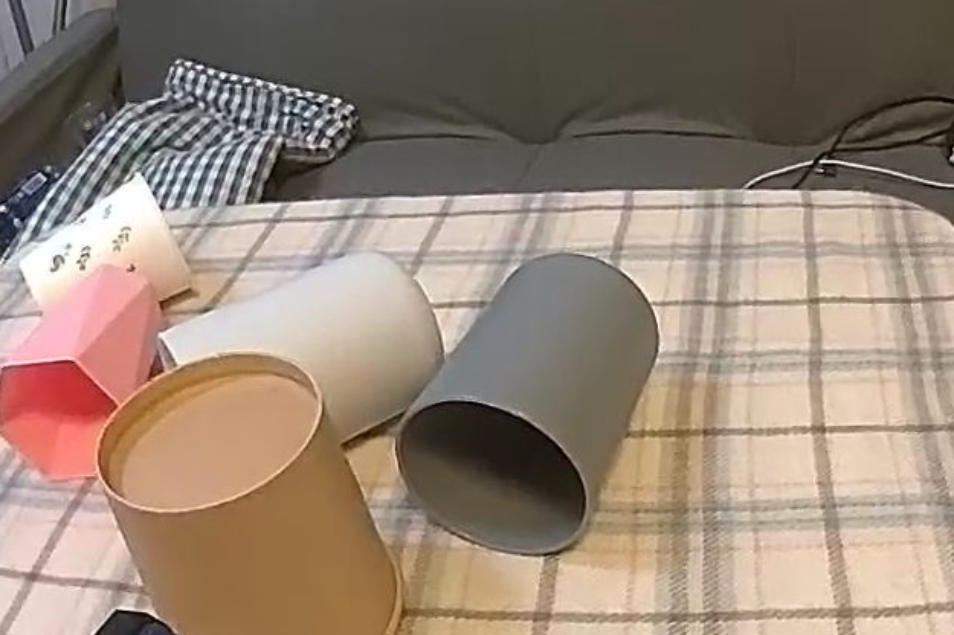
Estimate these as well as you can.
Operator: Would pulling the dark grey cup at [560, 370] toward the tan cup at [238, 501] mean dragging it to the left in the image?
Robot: Yes
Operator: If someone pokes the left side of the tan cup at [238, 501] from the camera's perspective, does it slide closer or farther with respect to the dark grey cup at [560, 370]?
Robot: Closer
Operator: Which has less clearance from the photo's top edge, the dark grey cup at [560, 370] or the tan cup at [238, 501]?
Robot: The dark grey cup
